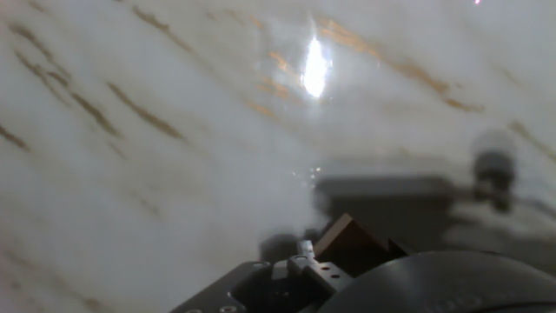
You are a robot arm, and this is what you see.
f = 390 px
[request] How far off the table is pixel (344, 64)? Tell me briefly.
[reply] It's 0.0 cm up.
